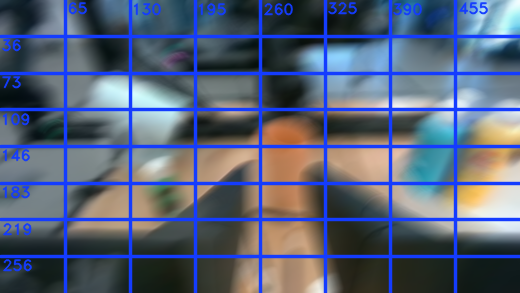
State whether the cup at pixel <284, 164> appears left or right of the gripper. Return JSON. {"value": "right"}
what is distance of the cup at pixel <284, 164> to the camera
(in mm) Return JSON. {"value_mm": 366}
